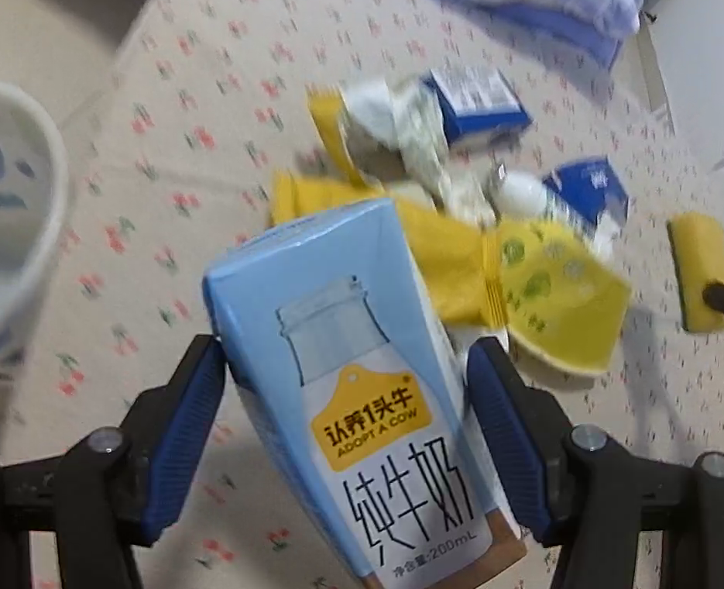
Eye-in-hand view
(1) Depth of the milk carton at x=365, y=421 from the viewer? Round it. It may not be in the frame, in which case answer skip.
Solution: 10 cm
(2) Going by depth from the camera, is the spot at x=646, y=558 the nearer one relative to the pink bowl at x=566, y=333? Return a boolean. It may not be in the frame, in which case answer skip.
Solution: skip
